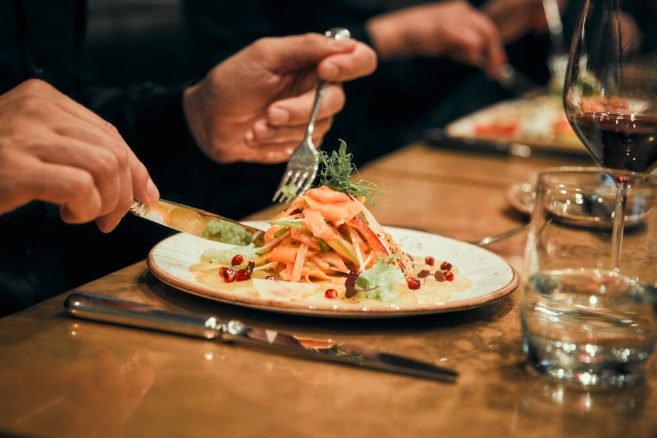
**Question:** Estimate how far from the lens the silver fork near [307, 148] is. [cm] Leave out the unit.
**Answer:** 72.9

**Question:** Calculate the distance from the silver fork near [307, 148] to the table knife near [244, 335]. [cm] Leave out the unit.
**Answer:** 27.2

**Question:** Find the depth of the table knife near [244, 335]. [cm] Leave out the unit.
**Answer:** 48.1

**Question:** Are the camera and point [128, 318] separated by more than 26 centimetres? Write 1 for yes and 0 for no.
**Answer:** 1

**Question:** What's nearer the camera in this picture, point [577, 276] or point [608, 159]?
**Answer:** point [577, 276]

